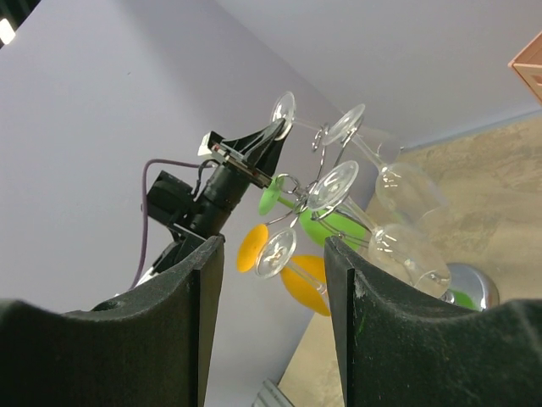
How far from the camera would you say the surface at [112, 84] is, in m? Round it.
roughly 0.76 m
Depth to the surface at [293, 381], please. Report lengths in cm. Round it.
roughly 77 cm
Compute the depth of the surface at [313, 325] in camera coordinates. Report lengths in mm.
roughly 827 mm
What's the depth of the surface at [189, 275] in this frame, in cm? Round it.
roughly 10 cm
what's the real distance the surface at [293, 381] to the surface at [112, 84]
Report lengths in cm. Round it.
roughly 81 cm
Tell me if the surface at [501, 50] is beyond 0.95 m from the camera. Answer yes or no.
no
